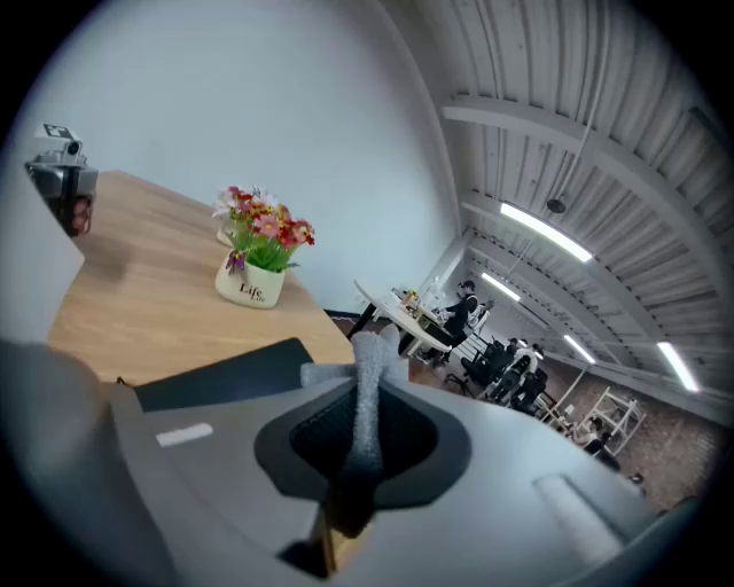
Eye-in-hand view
[request] Out of the spot at pixel column 525, row 260 and the spot at pixel column 350, row 239, which one is the farther away?
[reply] spot at pixel column 525, row 260
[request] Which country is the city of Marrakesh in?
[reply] Marrakesh is in Morocco.
[request] From where this photo was taken, how far away is the spot @ column 218, row 373? (in meters) No need to be exact.
[reply] 0.1
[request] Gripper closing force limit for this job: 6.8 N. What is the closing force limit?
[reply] The gripper closing force limit is 6.8 N.
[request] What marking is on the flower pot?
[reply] The pot has the word "Life" printed on it in dark letters.
[request] Estimate the camera's range to the spot at pixel column 499, row 306. (in meters) No need to be exact.
[reply] 4.3
[request] Find the distance between the spot @ column 364, row 401 and the camera. (in meters) No need to be exact.
[reply] 0.1
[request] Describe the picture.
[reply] A wide-angle view from a gripper shows a pot of colorful flowers on a wooden table, with people and equipment in a large room behind it.
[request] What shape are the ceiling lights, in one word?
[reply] Rectangular
